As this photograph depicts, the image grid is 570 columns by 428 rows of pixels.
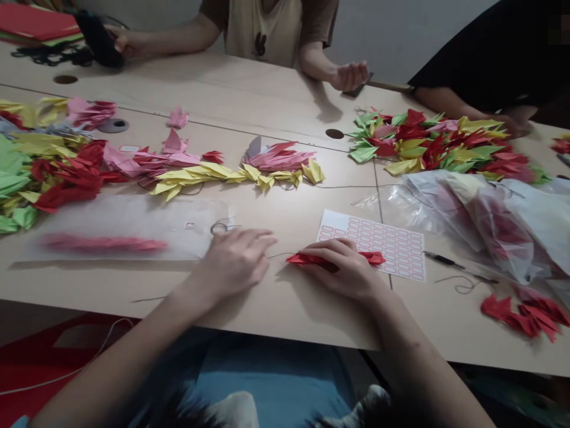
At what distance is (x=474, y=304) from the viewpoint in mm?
355

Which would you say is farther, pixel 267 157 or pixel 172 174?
pixel 267 157

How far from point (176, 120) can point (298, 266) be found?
0.479 metres

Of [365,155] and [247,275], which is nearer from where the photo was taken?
[247,275]

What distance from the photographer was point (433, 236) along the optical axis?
0.412m

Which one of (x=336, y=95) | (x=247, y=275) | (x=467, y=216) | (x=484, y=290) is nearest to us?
(x=247, y=275)

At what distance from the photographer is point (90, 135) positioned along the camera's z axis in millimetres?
308

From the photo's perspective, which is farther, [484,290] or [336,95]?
[336,95]

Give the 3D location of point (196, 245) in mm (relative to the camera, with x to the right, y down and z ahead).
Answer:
(-139, 66, 275)

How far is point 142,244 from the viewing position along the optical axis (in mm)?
246

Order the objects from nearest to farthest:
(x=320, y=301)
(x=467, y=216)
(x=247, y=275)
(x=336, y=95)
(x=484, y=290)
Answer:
(x=247, y=275) < (x=320, y=301) < (x=484, y=290) < (x=467, y=216) < (x=336, y=95)

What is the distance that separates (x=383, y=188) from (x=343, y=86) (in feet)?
1.308

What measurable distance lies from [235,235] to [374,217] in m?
0.297

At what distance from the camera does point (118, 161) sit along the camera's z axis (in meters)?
0.301

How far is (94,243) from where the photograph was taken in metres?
0.231

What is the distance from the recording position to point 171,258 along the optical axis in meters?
0.252

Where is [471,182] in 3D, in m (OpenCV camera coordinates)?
(0.407, -0.090, 0.466)

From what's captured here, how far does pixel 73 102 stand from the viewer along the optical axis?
13.90 inches

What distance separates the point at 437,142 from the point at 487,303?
0.463 metres

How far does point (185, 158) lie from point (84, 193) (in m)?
0.181

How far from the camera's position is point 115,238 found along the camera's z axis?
240 millimetres

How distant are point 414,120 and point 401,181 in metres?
0.241

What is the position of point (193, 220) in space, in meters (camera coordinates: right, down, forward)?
(-0.156, 0.014, 0.302)
